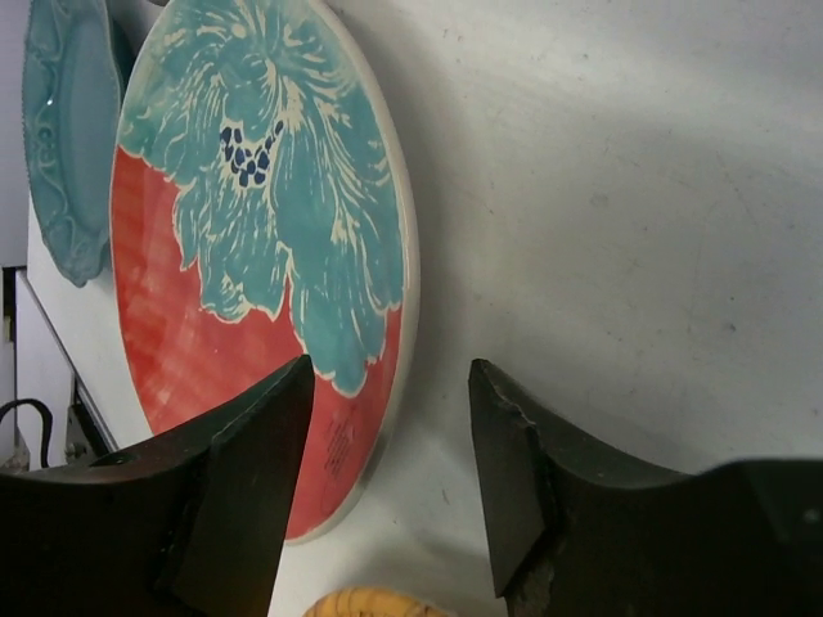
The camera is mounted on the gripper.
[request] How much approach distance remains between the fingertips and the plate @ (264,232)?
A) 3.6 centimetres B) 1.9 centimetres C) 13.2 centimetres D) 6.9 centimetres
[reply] D
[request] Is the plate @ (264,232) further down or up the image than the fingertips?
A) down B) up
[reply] B
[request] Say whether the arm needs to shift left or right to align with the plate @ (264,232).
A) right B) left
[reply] B
